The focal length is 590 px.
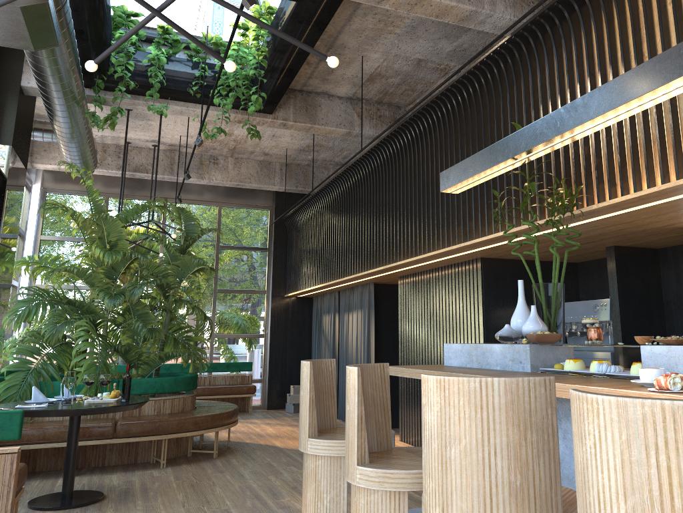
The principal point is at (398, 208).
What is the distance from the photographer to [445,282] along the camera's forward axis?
6.56m

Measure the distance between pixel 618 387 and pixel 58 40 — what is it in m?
4.44

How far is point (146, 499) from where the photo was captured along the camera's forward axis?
4728 millimetres

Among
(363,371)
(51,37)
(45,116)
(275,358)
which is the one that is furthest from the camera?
(275,358)

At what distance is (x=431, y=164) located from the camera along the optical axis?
6.00 meters

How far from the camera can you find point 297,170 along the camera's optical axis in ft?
36.5

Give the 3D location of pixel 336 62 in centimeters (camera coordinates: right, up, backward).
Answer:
(-32, 76, -306)

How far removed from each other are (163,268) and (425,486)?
616cm

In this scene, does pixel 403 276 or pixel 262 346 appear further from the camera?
pixel 262 346

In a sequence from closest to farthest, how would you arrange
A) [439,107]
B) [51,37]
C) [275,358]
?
[51,37] < [439,107] < [275,358]

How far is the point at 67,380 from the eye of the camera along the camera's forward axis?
15.1 ft

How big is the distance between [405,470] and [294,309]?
358 inches

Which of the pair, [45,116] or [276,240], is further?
[276,240]

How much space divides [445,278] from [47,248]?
7.28m

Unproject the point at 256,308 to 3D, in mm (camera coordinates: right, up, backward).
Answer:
(-2666, -1868, -11168)

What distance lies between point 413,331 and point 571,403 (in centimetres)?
592

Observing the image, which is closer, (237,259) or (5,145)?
(5,145)

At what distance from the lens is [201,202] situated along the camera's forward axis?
1108 cm

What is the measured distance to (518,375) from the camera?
2.99 metres

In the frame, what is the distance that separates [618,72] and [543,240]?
1661 millimetres

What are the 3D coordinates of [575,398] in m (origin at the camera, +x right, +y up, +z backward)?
(0.41, -0.43, -1.35)

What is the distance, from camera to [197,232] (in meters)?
7.55

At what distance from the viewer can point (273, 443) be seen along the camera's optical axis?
7.20m
